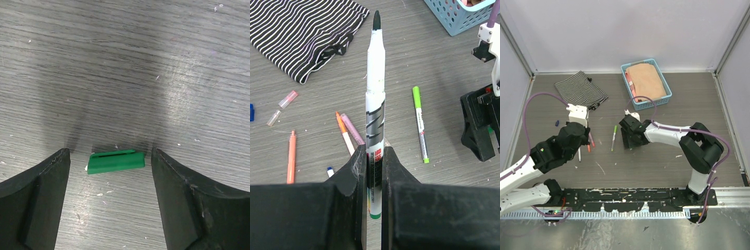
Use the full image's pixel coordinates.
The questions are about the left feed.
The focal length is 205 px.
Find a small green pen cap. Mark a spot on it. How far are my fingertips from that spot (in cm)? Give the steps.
Where the fingertips would meet: pixel (108, 152), depth ≈ 14.9 cm
Small green pen cap: pixel (115, 162), depth ≈ 14.4 cm
Forward = object depth - fingertip depth = 14.4 - 14.9 = -0.5 cm
Right of the fingertips ≈ 0.5 cm
Down from the fingertips ≈ 0.7 cm
Straight-line distance = √(forward² + right² + down²) = √((-0.5)² + 0.5² + 0.7²) = 1.0 cm
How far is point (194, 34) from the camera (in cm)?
11.5
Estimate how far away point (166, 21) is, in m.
0.113
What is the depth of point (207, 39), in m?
0.116
